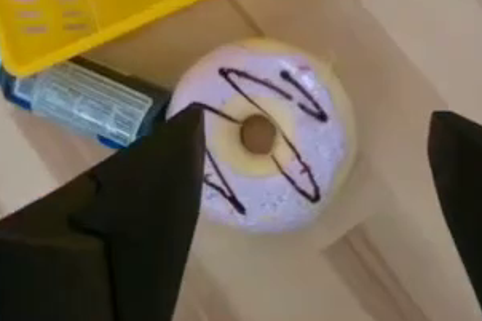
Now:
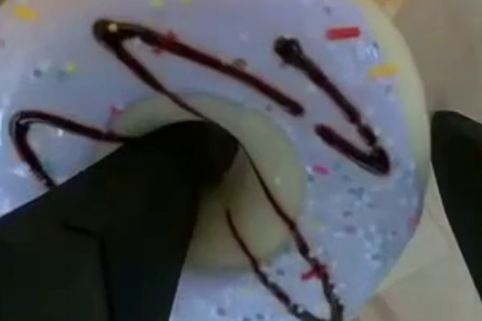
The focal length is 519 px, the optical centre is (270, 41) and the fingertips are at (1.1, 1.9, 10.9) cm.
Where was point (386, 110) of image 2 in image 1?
[323, 96]
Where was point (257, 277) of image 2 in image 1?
[282, 174]
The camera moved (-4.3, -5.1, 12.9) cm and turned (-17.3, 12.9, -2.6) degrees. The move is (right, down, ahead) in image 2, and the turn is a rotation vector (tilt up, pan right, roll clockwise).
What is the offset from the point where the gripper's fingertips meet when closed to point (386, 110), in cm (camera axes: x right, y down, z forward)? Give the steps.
Same point in image 1: (323, 96)
Lens distortion: small
Without the rotation = (323, 96) rotated by (17.3, -12.9, 2.6) degrees = (206, -63)
Shift in x = 206 − 386 = -180 px
Pixels from centre = 206 − 270 = -64 px
Depth = (focal length × move right − pixels from centre × move ahead) ÷ shift = (519 × (-4.3) − (-64) × 12.9) ÷ (-180) = (-2231.7 − (-825.6)) ÷ (-180) = -1406.1 ÷ (-180) = 7.8 cm
Right of the camera = (x − centre x) × depth ÷ focal length = (386 − 270) × 7.8 ÷ 519 = 1.7 cm
Down from the camera = (y − centre y) × depth ÷ focal length = (110 − 41) × 7.8 ÷ 519 = 1.0 cm
From the fingertips = (right, down, depth) − fingertips = (1.7, 1.0, 7.8) − (1.1, 1.9, 10.9) = (0.6, -0.9, -3.1) cm
Between the fingers? no
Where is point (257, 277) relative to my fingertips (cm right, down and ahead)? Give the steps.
Same point in image 1: (282, 174)
Lens distortion: small
Without the rotation = (282, 174) rotated by (17.3, -12.9, 2.6) degrees = (162, 13)
Shift in y = 13 − 277 = -264 px
Pixels from centre = 13 − 41 = -28 px
Depth = (focal length × move down − pixels from centre × move ahead) ÷ shift = (519 × (-5.1) − (-28) × 12.9) ÷ (-264) = (-2646.9 − (-361.2)) ÷ (-264) = -2285.7 ÷ (-264) = 8.7 cm
Right of the camera = (x − centre x) × depth ÷ focal length = (257 − 270) × 8.7 ÷ 519 = -0.2 cm
Down from the camera = (y − centre y) × depth ÷ focal length = (277 − 41) × 8.7 ÷ 519 = 4.0 cm
From the fingertips = (right, down, depth) − fingertips = (-0.2, 4.0, 8.7) − (1.1, 1.9, 10.9) = (-1.3, 2.1, -2.2) cm
Between the fingers? maybe
